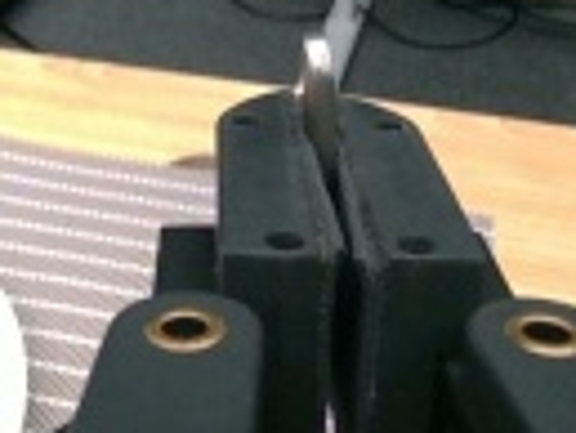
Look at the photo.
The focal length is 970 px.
Q1. quick q: the point at (265, 113) farther from cam than the point at (69, 29)? Answer yes or no.
A1. No

Q2. What's the depth to the point at (332, 131) in cm?
A2. 9.7 cm

Q3. Between the point at (46, 243) and the point at (426, 265), which is further from where the shot was taken?
A3. The point at (46, 243)

Q4. From this vantage point, how far off is the point at (252, 185) in cm?
A4. 8.7 cm

Q5. At what distance from the camera does the point at (283, 64) appear in cm?
A5. 171.9 cm

